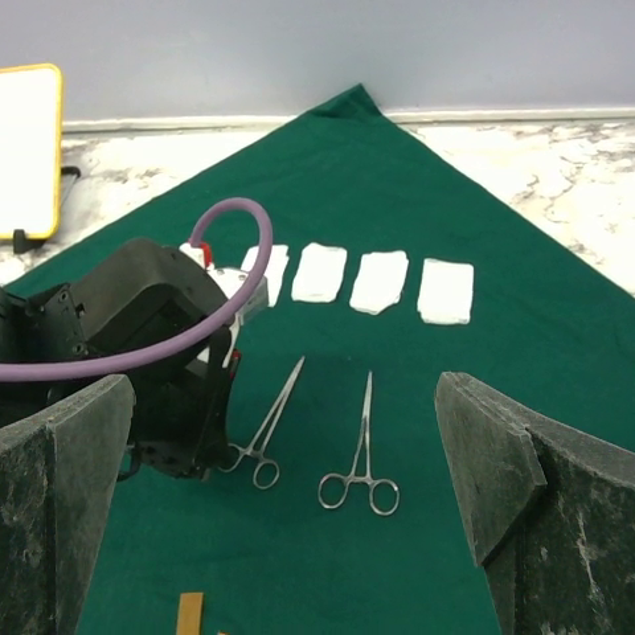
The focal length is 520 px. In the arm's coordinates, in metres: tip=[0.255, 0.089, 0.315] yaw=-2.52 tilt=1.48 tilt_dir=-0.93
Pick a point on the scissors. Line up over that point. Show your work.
Scissors: pixel (352, 476)
Spot straight below the gripper: (371, 564)
Offset right in the image ≈ -0.010 m
Offset up in the image ≈ 0.066 m
Image right, in the arm's axes = (cos(yaw), sin(yaw)) = (cos(-2.52), sin(-2.52)) = (-0.813, -0.582)
Image up, in the arm's axes = (-sin(yaw), cos(yaw)) = (0.582, -0.813)
Move = offset right * image right + offset up * image up = -0.010 * (-0.813, -0.582) + 0.066 * (0.582, -0.813) = (0.047, -0.048) m
New position = tip + move = (0.255, 0.089) + (0.047, -0.048) = (0.302, 0.041) m
Length of the move = sqrt(0.047^2 + (-0.048)^2) = 0.067 m
Lined up before moving (within 0.02 m)? 0.067 >= 0.02, so no
